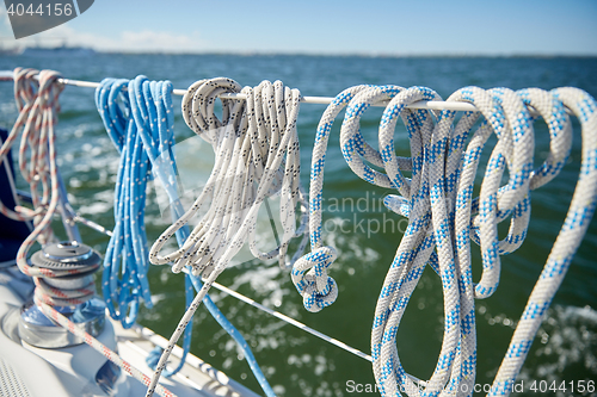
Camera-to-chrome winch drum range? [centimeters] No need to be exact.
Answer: 87
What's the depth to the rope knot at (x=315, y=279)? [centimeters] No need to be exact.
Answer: 72
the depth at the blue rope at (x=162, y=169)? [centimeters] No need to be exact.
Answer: 85
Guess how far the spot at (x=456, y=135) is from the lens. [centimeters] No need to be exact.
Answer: 61
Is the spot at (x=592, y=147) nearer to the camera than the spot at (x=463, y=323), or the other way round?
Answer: spot at (x=592, y=147)
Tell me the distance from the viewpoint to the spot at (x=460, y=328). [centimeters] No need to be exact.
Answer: 62
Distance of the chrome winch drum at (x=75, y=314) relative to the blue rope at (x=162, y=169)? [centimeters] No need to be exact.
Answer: 27
